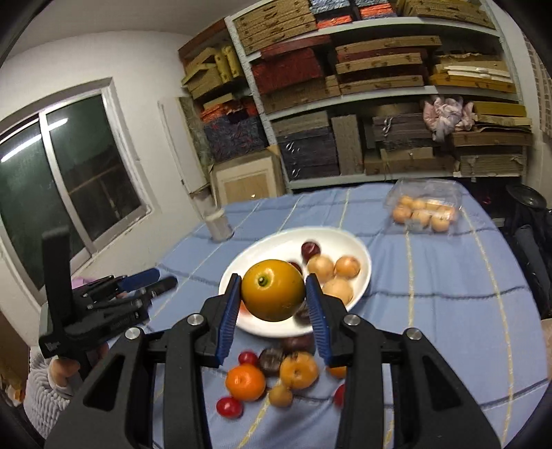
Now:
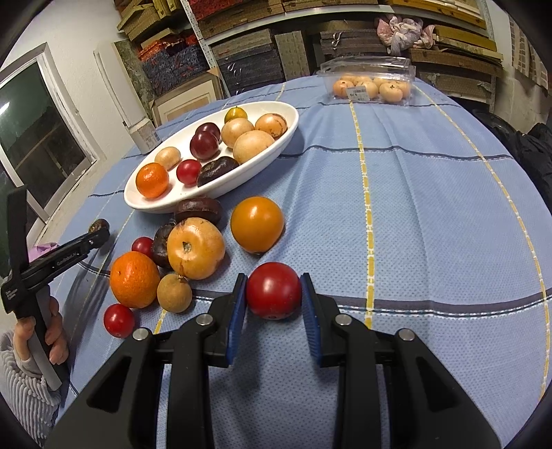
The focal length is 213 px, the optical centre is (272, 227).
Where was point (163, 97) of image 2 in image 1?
[222, 164]
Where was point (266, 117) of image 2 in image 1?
[344, 259]
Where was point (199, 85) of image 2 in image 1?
[259, 160]
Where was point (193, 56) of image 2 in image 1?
[253, 128]
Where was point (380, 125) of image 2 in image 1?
[427, 266]
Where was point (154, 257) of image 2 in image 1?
[262, 370]
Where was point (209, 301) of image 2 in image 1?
[302, 402]
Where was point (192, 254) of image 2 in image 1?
[300, 377]
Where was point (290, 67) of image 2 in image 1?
[344, 152]
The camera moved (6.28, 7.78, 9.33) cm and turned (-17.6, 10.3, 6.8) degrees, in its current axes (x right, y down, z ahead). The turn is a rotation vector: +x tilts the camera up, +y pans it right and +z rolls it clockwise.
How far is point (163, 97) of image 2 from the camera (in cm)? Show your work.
In image 1: (222, 164)
Lens distortion: too large to triangulate
Depth by eye ≈ 120.5 cm
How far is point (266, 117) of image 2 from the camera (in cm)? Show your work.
In image 1: (344, 259)
Lens distortion: too large to triangulate
Depth by eye ≈ 23.8 cm
